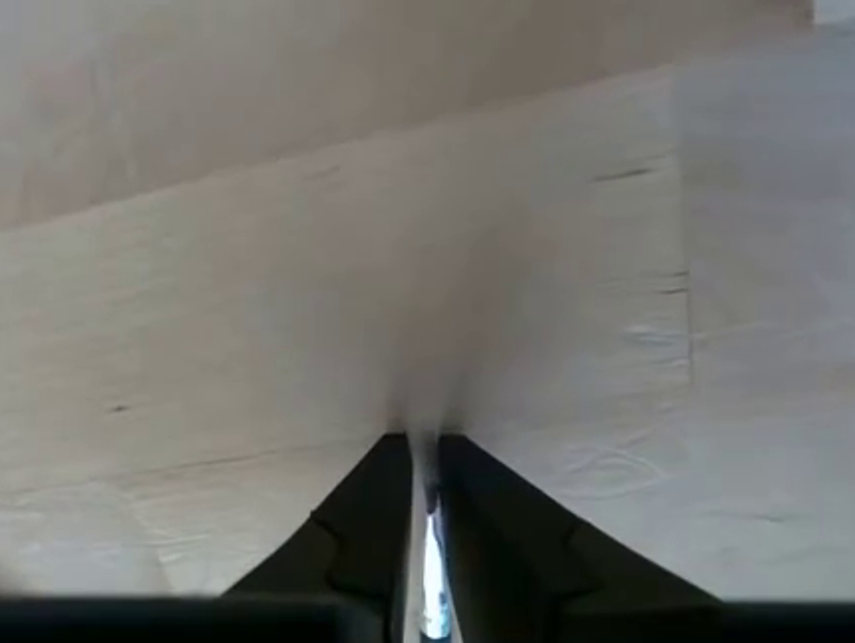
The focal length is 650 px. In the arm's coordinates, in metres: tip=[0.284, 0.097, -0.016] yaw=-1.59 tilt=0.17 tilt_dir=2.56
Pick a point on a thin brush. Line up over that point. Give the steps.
Thin brush: pixel (430, 568)
Spot straight below the gripper: (431, 463)
Gap right in the picture ≈ 0.001 m
Gap up in the picture ≈ -0.019 m
Picture right, in the arm's axes = (cos(yaw), sin(yaw)) = (cos(-1.59), sin(-1.59)) = (-0.019, -1.000)
Picture up, in the arm's axes = (-sin(yaw), cos(yaw)) = (1.000, -0.019)
Move = gap right × picture right + gap up × picture up = 0.001 × (-0.019, -1.000) + (-0.019) × (1.000, -0.019) = (-0.019, -0.001) m
New position = tip + move = (0.284, 0.097) + (-0.019, -0.001) = (0.265, 0.096) m
Length of the move = √((-0.019)² + (-0.001)²) = 0.019 m
Lined up already (within 0.02 m)? 0.019 < 0.02, so yes
